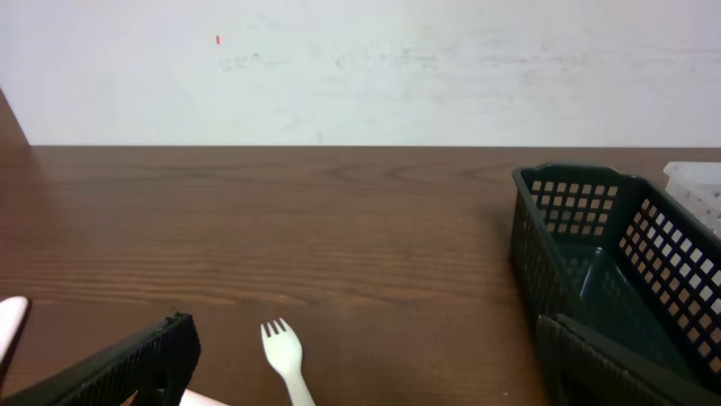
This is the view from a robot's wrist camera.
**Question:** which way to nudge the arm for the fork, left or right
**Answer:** Left, no doubt.

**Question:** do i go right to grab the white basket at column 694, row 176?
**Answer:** Yes.

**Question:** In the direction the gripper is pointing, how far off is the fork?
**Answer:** About 130 mm, forward only.

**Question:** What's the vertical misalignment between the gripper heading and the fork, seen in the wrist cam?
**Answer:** Around 144 mm down, I think.

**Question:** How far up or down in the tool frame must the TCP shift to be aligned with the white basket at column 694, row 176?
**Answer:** It's 65 mm down in the gripper's frame.

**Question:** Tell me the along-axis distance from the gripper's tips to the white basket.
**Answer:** Around 272 mm to go.

